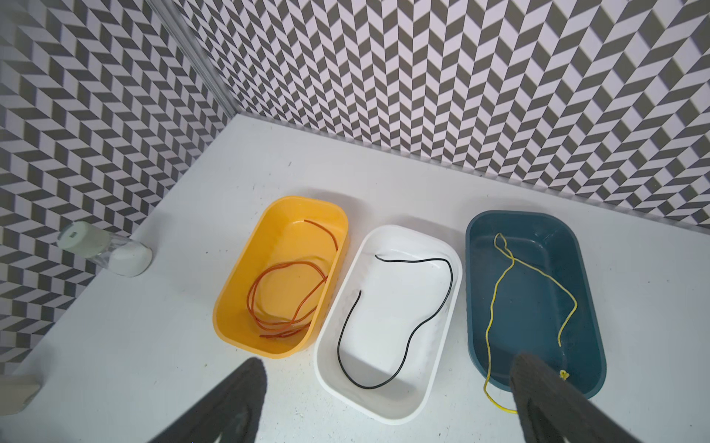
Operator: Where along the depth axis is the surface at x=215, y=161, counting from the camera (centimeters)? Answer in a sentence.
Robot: From the viewpoint of this photo, the surface at x=215, y=161 is 64.5 cm away.
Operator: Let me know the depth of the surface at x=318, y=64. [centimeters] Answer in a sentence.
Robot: The distance between the lens and the surface at x=318, y=64 is 49.8 cm.
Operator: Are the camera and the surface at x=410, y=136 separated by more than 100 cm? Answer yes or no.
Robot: no
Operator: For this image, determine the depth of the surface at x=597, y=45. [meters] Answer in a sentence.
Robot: In this image, the depth of the surface at x=597, y=45 is roughly 0.315 m.
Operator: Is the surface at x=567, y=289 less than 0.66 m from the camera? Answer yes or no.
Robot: yes
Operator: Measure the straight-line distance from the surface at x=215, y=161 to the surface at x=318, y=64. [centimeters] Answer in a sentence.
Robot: The actual distance between the surface at x=215, y=161 and the surface at x=318, y=64 is close to 36.9 cm.
